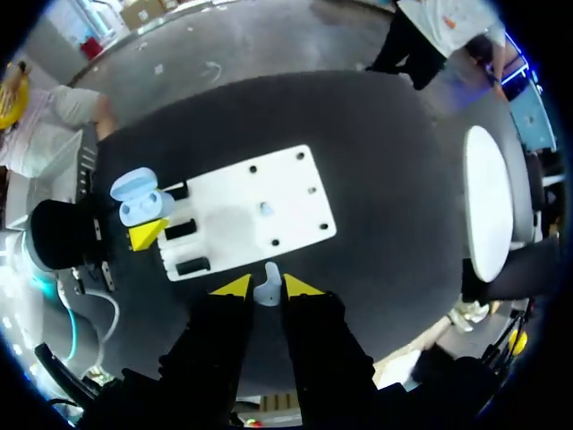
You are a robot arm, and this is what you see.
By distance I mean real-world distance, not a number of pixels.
The segment joining the spot at pixel (141, 305) and the spot at pixel (280, 201) has a length of 341 millimetres.
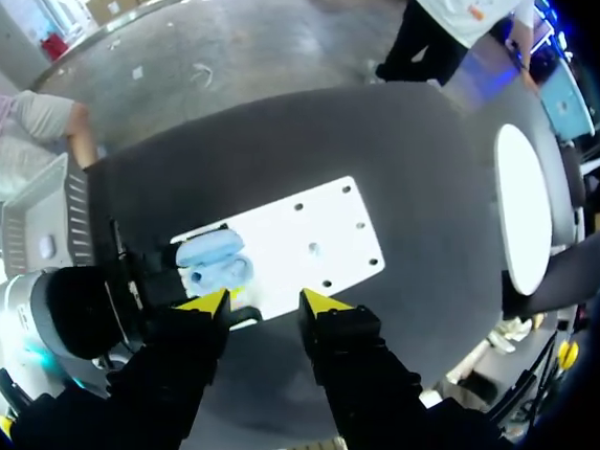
The segment joining the spot at pixel (103, 219) and the spot at pixel (438, 307) has a length of 630 millimetres.
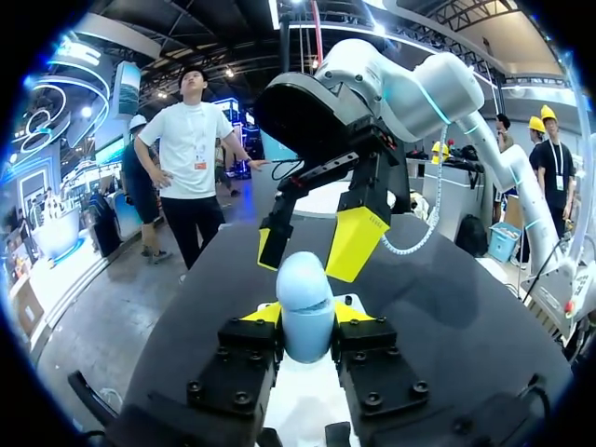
The segment joining the spot at pixel (210, 94) and the spot at pixel (234, 142) has a length of 5628 millimetres.
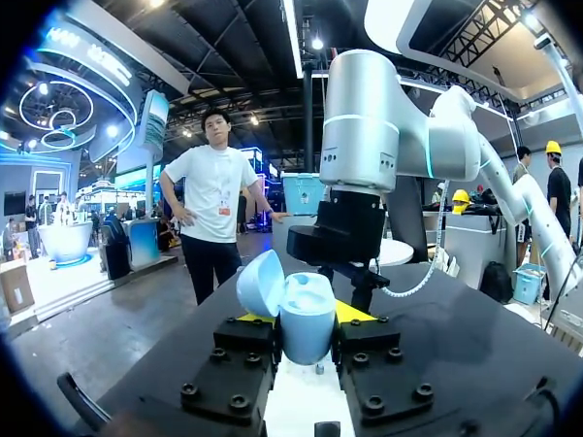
The segment joining the spot at pixel (188, 119) and the spot at pixel (143, 132) has a length of 3660 millimetres.
